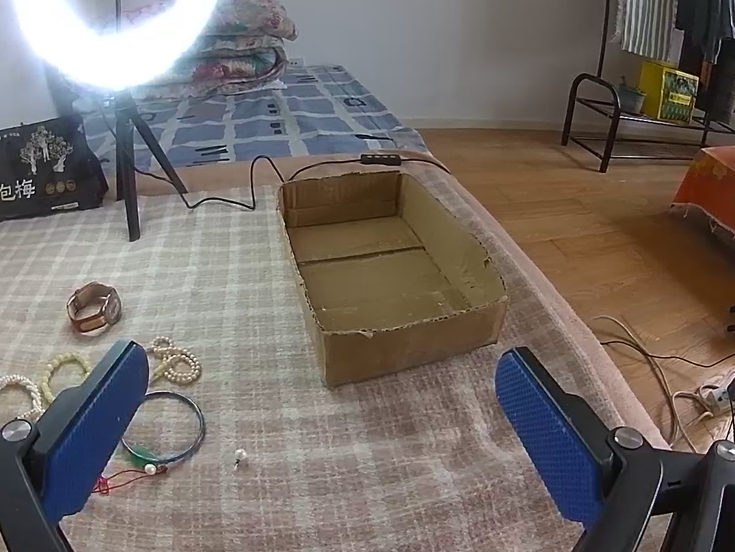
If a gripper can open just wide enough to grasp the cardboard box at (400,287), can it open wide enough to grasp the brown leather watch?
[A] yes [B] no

A

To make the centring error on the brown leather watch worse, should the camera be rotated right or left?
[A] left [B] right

B

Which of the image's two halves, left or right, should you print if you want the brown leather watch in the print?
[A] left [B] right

A

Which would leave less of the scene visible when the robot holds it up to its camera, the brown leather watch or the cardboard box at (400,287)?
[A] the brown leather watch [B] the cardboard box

B

